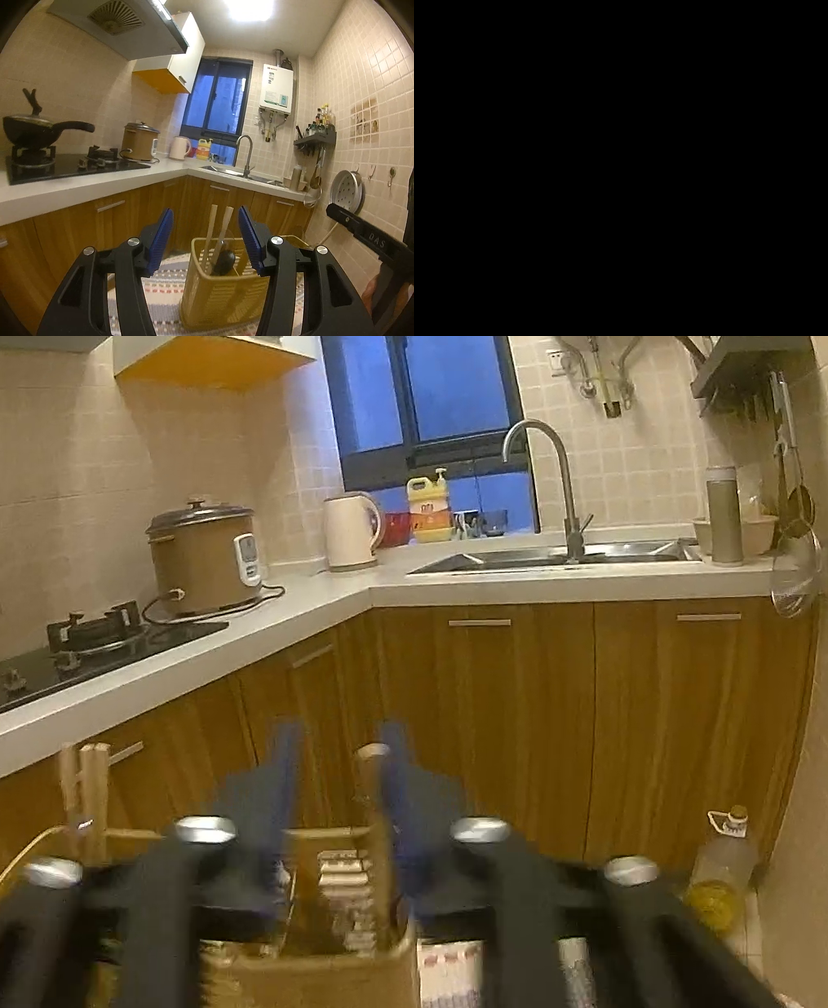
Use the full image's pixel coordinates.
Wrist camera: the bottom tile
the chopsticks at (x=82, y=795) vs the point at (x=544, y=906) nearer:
point at (x=544, y=906)
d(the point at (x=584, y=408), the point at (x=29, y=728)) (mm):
1571
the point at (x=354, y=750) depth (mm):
1148
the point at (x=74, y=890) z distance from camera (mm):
59
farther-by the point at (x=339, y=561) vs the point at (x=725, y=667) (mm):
653
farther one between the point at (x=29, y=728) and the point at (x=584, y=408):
point at (x=584, y=408)
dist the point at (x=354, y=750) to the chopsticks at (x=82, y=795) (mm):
959
